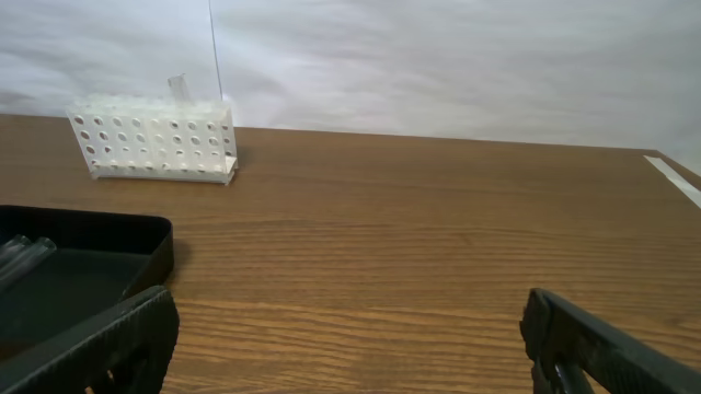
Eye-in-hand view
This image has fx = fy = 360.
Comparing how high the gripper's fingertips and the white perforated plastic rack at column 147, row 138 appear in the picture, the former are lower.
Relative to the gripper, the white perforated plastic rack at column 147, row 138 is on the left.
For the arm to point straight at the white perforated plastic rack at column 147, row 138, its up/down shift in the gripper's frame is 6.6cm down.
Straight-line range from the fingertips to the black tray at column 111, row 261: 32.7cm.
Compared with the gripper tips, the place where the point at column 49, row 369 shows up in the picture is lower.
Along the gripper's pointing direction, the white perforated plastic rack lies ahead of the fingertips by 34.2cm.
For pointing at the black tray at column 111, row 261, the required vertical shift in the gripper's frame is down.
